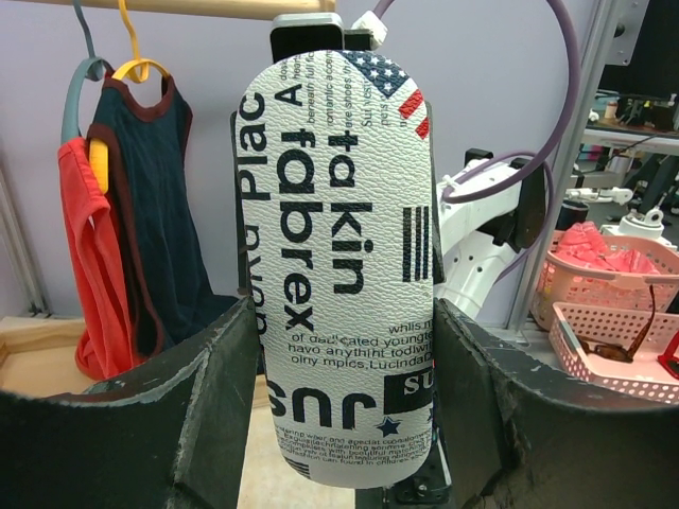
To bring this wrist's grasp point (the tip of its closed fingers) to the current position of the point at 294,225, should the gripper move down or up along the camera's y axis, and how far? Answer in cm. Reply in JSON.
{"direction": "up", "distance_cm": 2.8}

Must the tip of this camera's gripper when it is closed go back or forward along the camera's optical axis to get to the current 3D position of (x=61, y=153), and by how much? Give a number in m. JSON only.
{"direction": "forward", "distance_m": 0.219}

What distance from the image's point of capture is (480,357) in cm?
9.3

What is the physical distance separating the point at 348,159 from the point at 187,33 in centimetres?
68.1

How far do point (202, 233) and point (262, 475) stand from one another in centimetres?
46.2

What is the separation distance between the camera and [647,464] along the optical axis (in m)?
0.046

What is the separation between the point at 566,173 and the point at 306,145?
749 mm

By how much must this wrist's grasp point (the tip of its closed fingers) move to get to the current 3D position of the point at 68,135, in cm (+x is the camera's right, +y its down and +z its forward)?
(-26.1, -13.2, 23.6)

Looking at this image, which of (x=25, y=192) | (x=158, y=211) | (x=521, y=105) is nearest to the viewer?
(x=158, y=211)

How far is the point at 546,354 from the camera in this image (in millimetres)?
811

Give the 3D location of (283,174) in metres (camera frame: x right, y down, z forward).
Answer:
(-0.017, -0.023, 0.118)

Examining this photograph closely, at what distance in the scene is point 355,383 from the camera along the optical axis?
0.451 ft

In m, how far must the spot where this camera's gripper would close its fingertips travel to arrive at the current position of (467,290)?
0.403

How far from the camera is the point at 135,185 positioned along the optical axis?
0.470 meters

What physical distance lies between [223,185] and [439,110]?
0.415 m

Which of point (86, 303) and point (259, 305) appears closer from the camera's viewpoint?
point (259, 305)

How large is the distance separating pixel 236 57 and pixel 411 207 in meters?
0.665

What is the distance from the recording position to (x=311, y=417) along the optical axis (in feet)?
0.477

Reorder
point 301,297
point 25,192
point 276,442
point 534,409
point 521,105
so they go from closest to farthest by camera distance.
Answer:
point 534,409
point 301,297
point 276,442
point 521,105
point 25,192

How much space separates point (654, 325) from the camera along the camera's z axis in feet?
2.587

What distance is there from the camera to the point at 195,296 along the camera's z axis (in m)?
0.740

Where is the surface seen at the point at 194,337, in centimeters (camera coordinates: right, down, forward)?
(-3.8, 2.1, 10.5)

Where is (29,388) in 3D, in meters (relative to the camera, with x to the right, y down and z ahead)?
(-0.505, 0.213, 0.655)

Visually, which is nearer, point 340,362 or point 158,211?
point 340,362

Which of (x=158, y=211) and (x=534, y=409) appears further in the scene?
(x=158, y=211)

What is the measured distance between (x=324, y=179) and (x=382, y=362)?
2.40 inches

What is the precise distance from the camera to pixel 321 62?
0.112 metres
